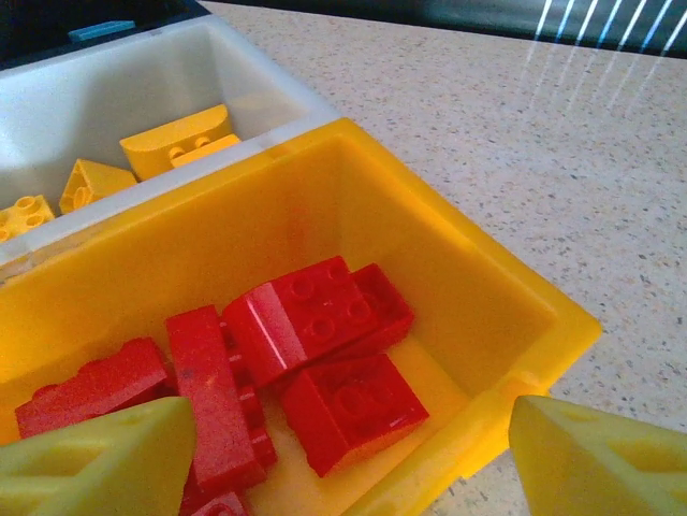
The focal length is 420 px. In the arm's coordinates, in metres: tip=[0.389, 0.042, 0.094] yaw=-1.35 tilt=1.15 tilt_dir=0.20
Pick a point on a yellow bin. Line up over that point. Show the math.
Yellow bin: at (495, 335)
Going straight down, the gripper lands at: (345, 493)
Offset right in the image ≈ 0.049 m
Offset up in the image ≈ 0.037 m
Image right, in the arm's axes = (cos(yaw), sin(yaw)) = (cos(-1.35), sin(-1.35)) = (0.219, -0.976)
Image up, in the arm's axes = (-sin(yaw), cos(yaw)) = (0.976, 0.219)
Move = offset right × image right + offset up × image up = 0.049 × (0.219, -0.976) + 0.037 × (0.976, 0.219) = (0.047, -0.040) m
Goal = tip + move = (0.389, 0.042) + (0.047, -0.040) = (0.436, 0.002) m
Distance to move = √(0.047² + (-0.040)²) = 0.062 m
Already lined up (within 0.02 m)? 0.062 ≥ 0.02, so no
